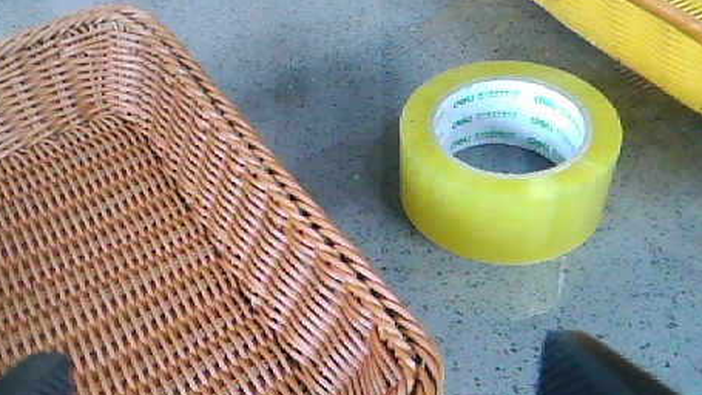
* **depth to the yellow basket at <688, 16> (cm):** 39.2
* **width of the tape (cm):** 10.2
